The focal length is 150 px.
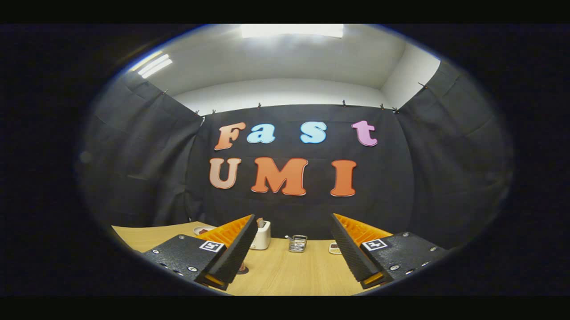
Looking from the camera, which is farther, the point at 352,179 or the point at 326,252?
the point at 352,179

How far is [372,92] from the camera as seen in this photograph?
1.700 metres

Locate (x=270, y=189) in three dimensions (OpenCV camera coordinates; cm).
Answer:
(-13.8, 19.7, 103.7)

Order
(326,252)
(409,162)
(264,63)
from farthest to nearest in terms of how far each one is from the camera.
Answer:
(264,63) → (409,162) → (326,252)

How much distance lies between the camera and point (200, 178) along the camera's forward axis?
44.56 inches

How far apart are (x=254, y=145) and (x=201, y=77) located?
192.7 centimetres

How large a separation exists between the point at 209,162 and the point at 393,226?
5.569 feet

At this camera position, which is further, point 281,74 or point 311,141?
point 281,74

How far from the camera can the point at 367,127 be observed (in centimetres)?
106.4

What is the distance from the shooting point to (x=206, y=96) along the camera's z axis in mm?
1702

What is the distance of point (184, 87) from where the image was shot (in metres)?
1.721

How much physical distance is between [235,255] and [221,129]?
139.8 centimetres

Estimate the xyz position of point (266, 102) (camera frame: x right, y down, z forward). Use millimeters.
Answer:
(-275, -894, 1605)

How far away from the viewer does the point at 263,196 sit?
102.8 centimetres

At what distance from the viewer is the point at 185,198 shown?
3.290 ft

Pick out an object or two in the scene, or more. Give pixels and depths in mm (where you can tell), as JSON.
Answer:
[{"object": "small clear glass cup", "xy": [297, 243]}, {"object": "white holder", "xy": [261, 236], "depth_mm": 675}]

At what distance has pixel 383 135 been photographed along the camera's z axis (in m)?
1.026

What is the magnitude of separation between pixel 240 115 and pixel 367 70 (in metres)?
1.989
